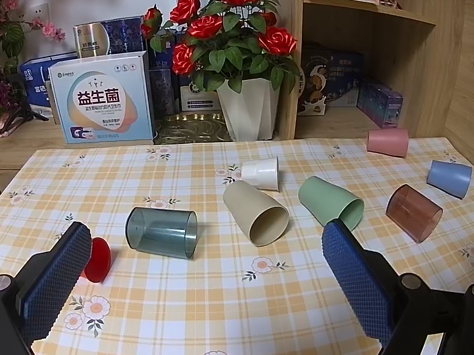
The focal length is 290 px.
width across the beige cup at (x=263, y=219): 6 cm
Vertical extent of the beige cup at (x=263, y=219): 7 cm
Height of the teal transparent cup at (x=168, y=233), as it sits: 7 cm
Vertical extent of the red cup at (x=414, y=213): 7 cm
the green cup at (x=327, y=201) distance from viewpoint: 41 cm
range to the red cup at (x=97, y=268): 35 cm
